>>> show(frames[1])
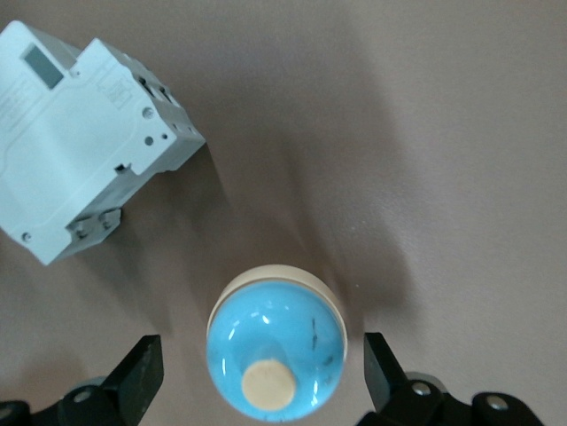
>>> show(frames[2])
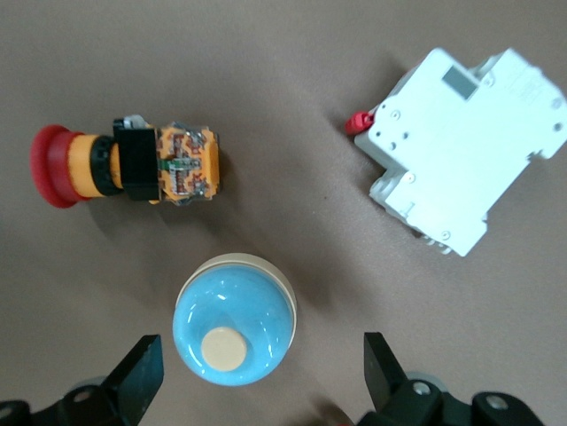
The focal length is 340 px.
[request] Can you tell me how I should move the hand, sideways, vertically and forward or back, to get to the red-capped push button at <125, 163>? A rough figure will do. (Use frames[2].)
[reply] 58 millimeters to the left; 83 millimeters up; 6 millimeters back
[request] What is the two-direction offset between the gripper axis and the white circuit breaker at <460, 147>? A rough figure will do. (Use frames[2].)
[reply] 82 millimeters to the right; 90 millimeters up
